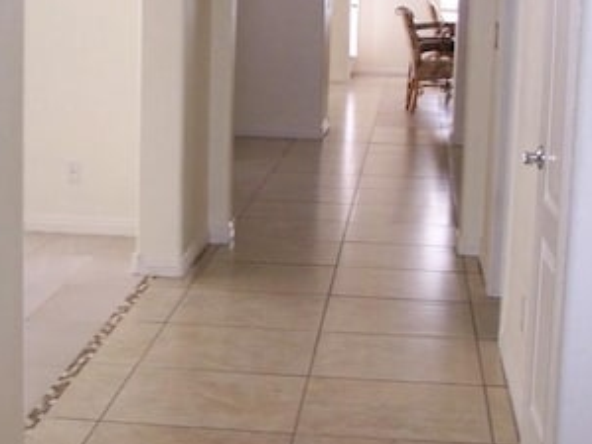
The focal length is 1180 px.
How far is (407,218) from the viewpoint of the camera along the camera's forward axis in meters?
6.56

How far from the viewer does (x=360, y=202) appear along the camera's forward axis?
22.8 feet

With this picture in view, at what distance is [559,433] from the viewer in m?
2.13

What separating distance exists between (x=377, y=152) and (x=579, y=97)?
22.7 ft

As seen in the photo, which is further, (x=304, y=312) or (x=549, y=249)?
(x=304, y=312)

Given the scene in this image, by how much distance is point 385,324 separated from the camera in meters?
4.60

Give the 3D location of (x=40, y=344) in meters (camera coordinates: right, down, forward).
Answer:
(-0.92, 0.44, 4.28)

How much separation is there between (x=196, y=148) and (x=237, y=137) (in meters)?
4.08

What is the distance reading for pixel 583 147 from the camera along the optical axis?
2.02 meters

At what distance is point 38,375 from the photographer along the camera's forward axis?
3947mm

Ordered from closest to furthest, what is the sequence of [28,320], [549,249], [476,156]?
[549,249], [28,320], [476,156]

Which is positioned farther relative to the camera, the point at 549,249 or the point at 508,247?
the point at 508,247

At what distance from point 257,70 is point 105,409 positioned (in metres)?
6.06

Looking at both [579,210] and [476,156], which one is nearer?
[579,210]

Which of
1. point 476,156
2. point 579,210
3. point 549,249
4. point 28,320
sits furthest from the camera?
point 476,156

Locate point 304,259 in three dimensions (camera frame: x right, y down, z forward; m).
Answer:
(0.04, 0.17, 5.55)

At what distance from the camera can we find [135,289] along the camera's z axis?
4.99 m

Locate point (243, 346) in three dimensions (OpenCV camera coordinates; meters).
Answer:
(-0.19, 0.44, 4.28)

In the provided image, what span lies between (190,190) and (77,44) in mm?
1095

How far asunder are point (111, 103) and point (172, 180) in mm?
961

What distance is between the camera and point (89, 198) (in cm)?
596

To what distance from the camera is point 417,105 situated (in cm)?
1222

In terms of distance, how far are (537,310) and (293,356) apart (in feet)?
4.03
